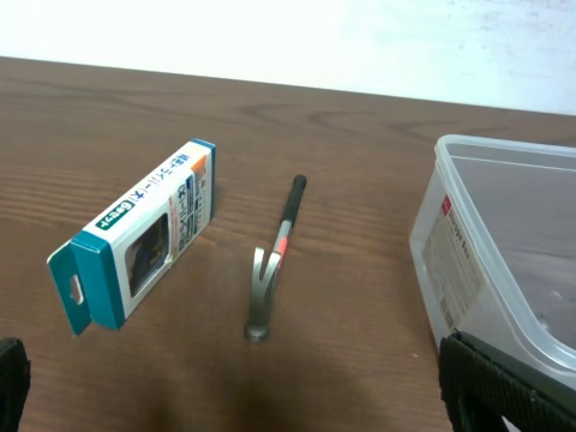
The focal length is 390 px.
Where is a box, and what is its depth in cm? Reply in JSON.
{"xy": [108, 265], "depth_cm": 22.4}
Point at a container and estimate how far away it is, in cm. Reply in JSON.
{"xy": [520, 239], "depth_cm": 33.4}
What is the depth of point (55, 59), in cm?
60.7
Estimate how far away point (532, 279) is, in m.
0.322
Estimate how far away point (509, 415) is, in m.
0.070
